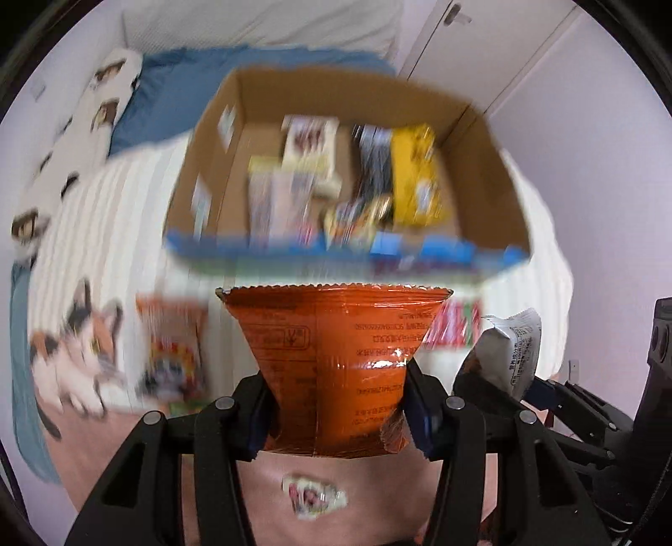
Find a colourful bag. Give the pixel, then the depth in centimeters. (174, 349), 23.7 cm
Point to a yellow packet, then give the depth in centimeters. (416, 177), 30.0 cm
Depth estimate for point (382, 199), please. Use centimeters. Tell me briefly. Close to 29.5 cm.
Point to an orange snack bag, then give the depth in centimeters. (336, 357), 7.9 cm
Locate a cardboard box and estimate the distance from the camera (centimeters). (294, 97), 29.1 cm
